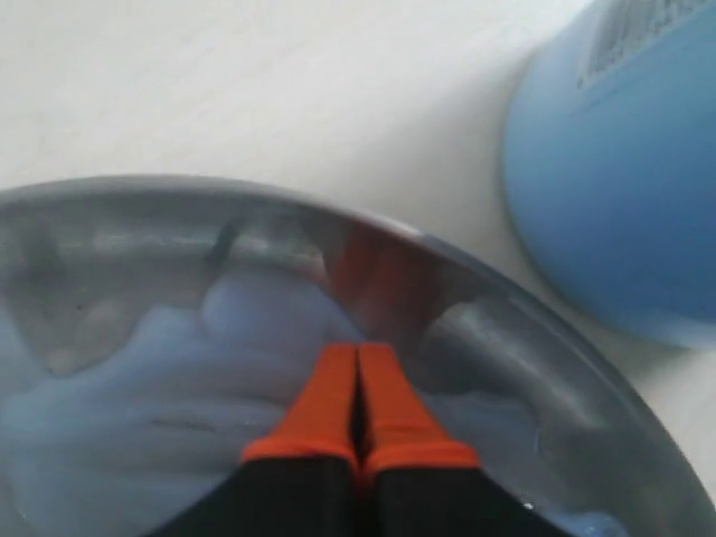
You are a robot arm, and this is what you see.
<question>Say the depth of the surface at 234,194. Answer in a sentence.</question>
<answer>Its depth is about 0.122 metres.</answer>
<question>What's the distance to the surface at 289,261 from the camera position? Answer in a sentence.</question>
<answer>The surface at 289,261 sits about 0.125 metres away.</answer>
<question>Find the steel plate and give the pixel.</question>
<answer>508,309</answer>
